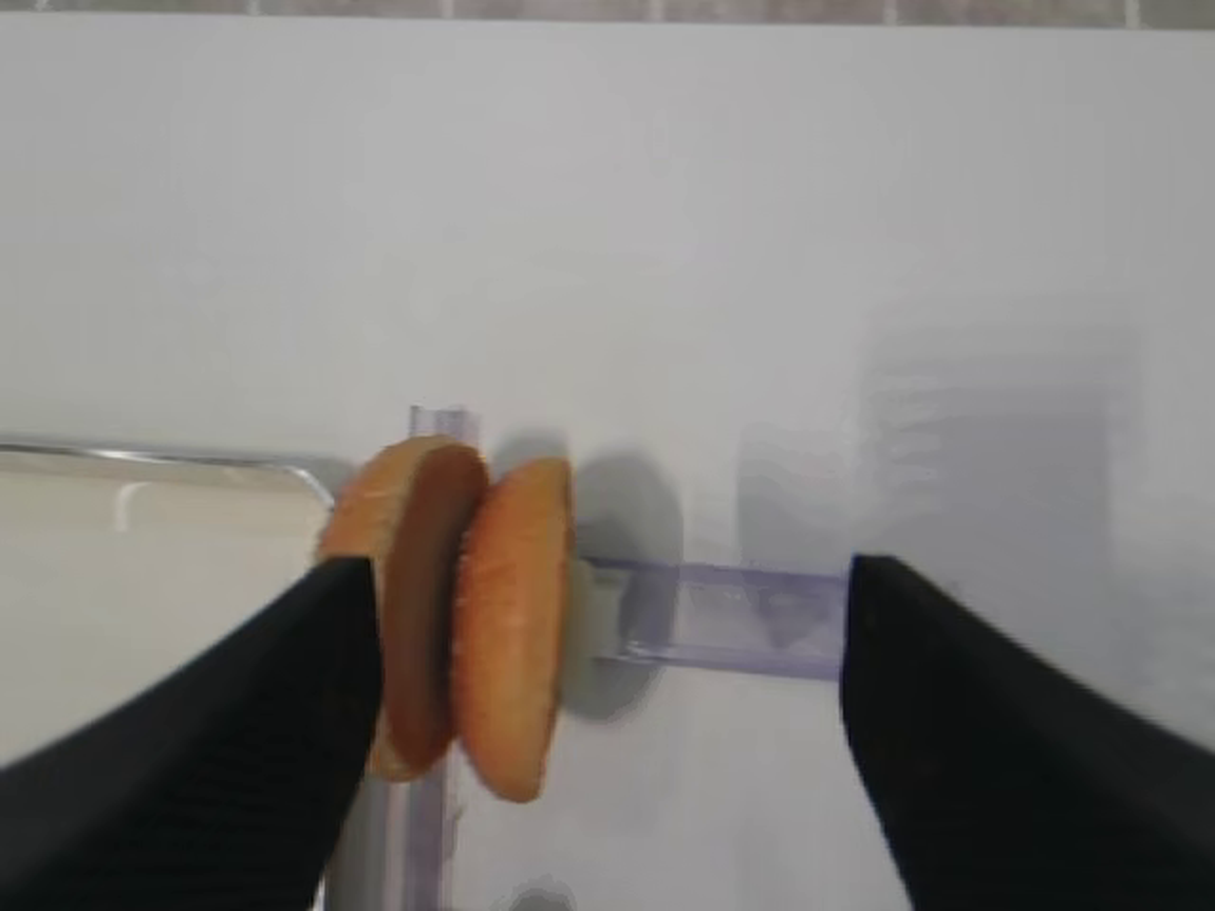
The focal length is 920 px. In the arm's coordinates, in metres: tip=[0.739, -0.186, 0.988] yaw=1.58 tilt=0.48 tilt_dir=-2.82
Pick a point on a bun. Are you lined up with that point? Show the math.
Bun: pixel (513, 579)
Where the gripper would land: (697, 542)
Error right in the picture ≈ -0.040 m
Error up in the picture ≈ -0.005 m
Picture right, in the arm's axes = (cos(yaw), sin(yaw)) = (cos(1.58), sin(1.58)) = (-0.009, 1.000)
Picture up, in the arm's axes = (-sin(yaw), cos(yaw)) = (-1.000, -0.009)
Move = error right × picture right + error up × picture up = -0.040 × (-0.009, 1.000) + (-0.005) × (-1.000, -0.009) = (0.005, -0.040) m
Goal = tip + move = (0.739, -0.186) + (0.005, -0.040) = (0.744, -0.226) m
Length of the move = √(0.005² + (-0.040)²) = 0.040 m
Lined up (within 0.02 m)? 0.040 ≥ 0.02, so no
